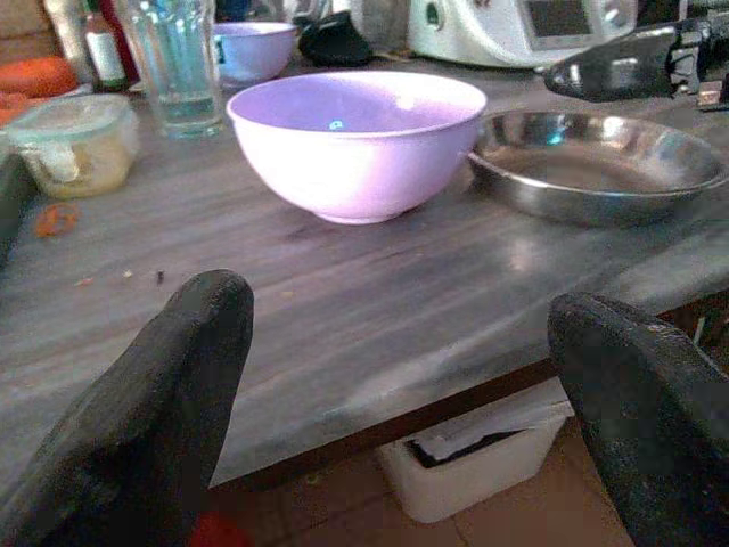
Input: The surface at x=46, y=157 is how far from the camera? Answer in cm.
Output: Roughly 28 cm.
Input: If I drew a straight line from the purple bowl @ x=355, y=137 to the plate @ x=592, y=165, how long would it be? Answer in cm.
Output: Roughly 19 cm.
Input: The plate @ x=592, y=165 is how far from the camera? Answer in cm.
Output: Roughly 31 cm.
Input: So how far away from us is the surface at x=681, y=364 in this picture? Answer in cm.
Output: Roughly 7 cm.
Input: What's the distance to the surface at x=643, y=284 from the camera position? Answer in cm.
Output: Roughly 21 cm.
